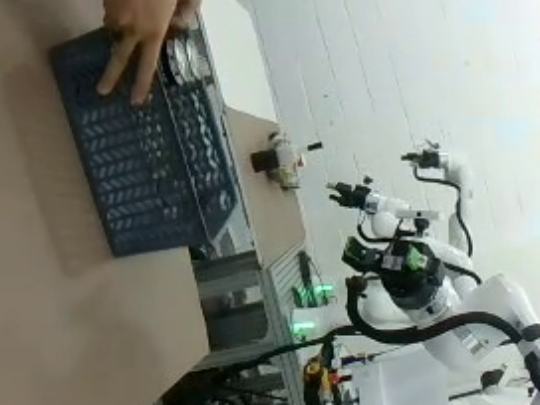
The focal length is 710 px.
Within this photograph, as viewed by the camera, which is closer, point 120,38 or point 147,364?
point 120,38

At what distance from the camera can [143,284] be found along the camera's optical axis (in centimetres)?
97.0

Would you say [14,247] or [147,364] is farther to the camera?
[147,364]

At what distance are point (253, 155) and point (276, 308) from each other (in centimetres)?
66.3

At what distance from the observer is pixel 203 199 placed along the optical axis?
2.871 ft

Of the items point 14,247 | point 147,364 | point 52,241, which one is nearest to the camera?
point 14,247

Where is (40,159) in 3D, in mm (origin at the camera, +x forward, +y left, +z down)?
(753, 248, -50)

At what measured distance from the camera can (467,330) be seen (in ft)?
3.524

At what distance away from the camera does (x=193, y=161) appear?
852 millimetres

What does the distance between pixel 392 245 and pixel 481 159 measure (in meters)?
3.719

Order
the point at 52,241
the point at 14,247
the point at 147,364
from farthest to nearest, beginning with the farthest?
the point at 147,364
the point at 52,241
the point at 14,247

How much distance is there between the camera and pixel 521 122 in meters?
4.520

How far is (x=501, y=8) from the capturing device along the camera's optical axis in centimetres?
457.2

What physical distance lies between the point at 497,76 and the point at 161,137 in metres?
4.140

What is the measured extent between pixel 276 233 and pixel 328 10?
2303 mm

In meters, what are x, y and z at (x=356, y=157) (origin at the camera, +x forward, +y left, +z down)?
(4.745, -0.574, -0.302)

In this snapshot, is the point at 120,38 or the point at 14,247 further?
the point at 120,38

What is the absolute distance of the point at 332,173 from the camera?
15.644 feet

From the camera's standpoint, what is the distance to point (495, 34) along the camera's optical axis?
15.017 ft

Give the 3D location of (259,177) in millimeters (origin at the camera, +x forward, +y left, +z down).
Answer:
(3007, 45, -106)

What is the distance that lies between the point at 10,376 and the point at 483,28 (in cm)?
453.4

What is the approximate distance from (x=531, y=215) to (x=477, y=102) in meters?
0.815

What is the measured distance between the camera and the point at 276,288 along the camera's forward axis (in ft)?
9.103
